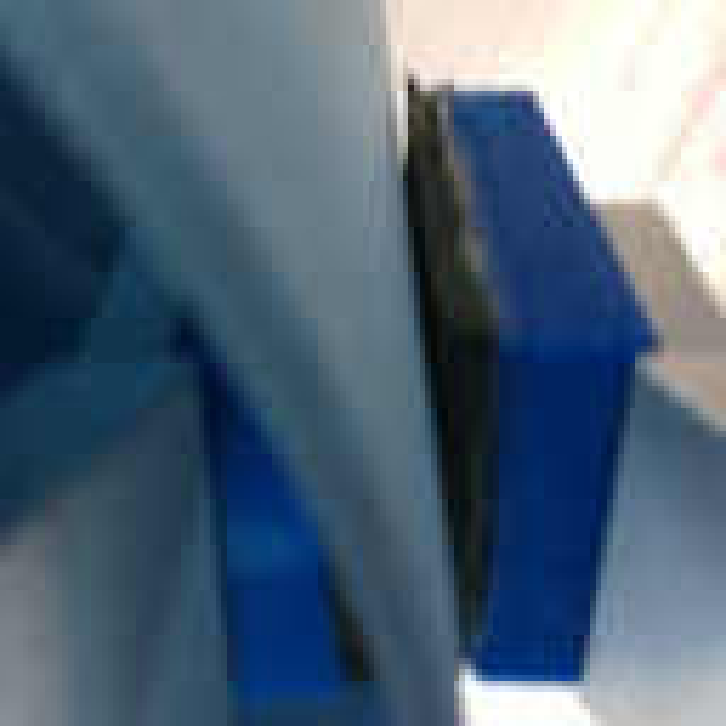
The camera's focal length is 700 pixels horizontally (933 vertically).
Operator: how far away is the spot at (507, 65) from the spot at (575, 31)
In mm, please.
Robot: 27
Operator: Does the gap between the lens and the spot at (632, 36) exceed 130 millimetres? (yes/no)
Robot: yes
Operator: Please report the distance between the lens and the spot at (535, 31). In mm, please.
Robot: 272
Operator: Find the distance between the spot at (507, 65) and the camera. In mm, please.
Robot: 275
Operator: How far back from the lens is the spot at (547, 59) (mm)?
Robot: 274
Operator: Where along the depth axis is the spot at (575, 31), counting from the camera (mm)?
Robot: 271
Operator: How far away does the spot at (496, 36) sit from the point where this was shot (mm)?
Robot: 273
Operator: What distance is the spot at (570, 76) from the camera at (mm)?
Robot: 275
